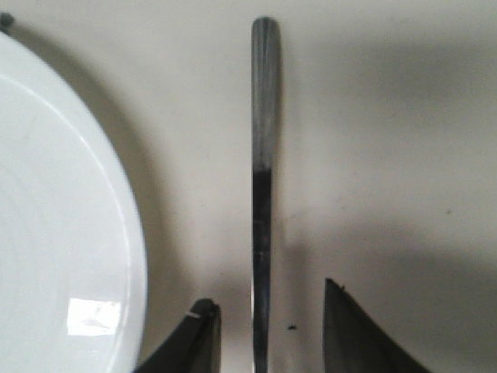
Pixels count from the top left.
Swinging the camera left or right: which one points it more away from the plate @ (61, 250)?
Right
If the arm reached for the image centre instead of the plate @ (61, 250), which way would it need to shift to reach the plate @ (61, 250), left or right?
Left
